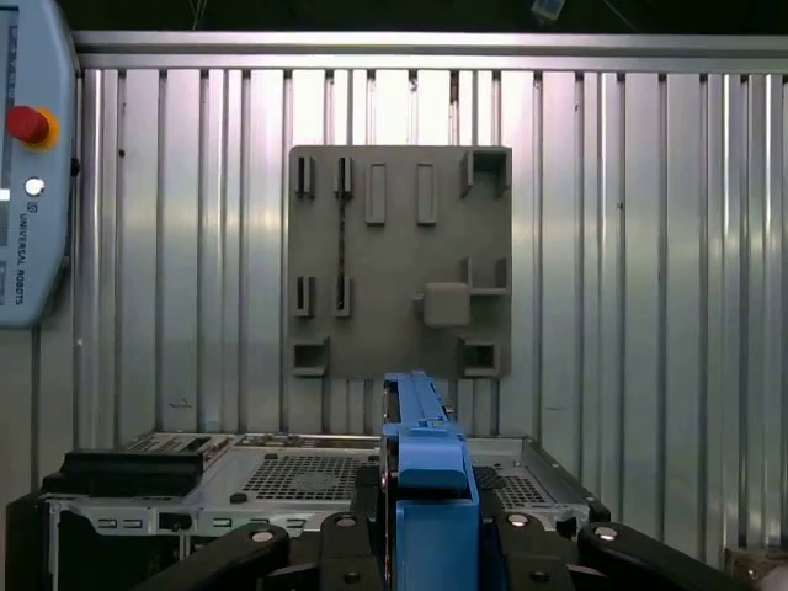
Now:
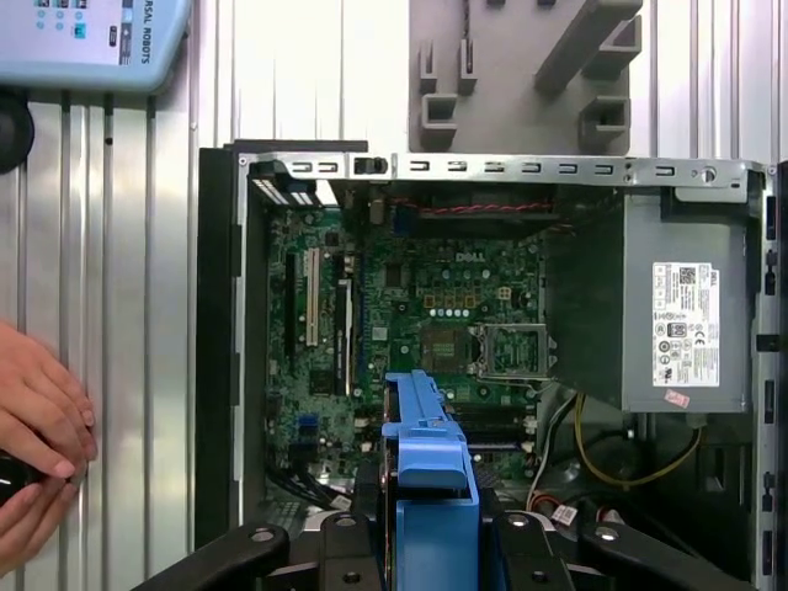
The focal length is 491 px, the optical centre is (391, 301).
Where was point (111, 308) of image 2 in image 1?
out of view
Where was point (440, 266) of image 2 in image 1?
hidden
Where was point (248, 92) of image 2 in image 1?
[130, 314]
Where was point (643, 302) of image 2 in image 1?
out of view
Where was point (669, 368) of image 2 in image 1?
out of view
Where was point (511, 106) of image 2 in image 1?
[390, 331]
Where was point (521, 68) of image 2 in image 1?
[400, 293]
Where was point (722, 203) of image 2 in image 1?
hidden
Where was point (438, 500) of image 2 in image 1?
moved
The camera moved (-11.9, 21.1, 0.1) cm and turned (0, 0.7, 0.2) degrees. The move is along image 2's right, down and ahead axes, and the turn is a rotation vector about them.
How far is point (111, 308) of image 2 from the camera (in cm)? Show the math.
In image 1: out of view, so can't triangulate
Estimated depth ≈ 45.7 cm
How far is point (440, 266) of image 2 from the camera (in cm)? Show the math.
In image 1: hidden, so can't triangulate
Estimated depth ≈ 44.2 cm
